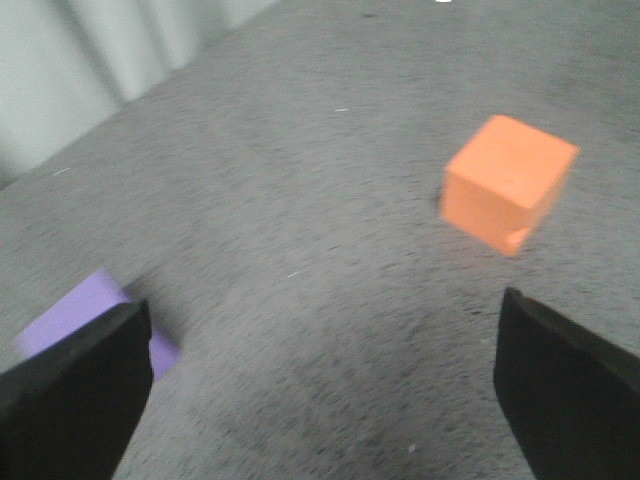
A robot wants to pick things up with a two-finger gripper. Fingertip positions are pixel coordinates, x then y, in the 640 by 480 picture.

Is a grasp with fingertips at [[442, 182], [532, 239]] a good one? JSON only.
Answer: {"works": true}

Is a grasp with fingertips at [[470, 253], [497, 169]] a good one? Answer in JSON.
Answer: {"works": false, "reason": "finger_hits_object"}

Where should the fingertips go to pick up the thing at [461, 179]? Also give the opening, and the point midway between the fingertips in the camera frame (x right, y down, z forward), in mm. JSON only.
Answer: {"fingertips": [[438, 180], [573, 184]], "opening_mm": 90, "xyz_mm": [131, -25, 352]}

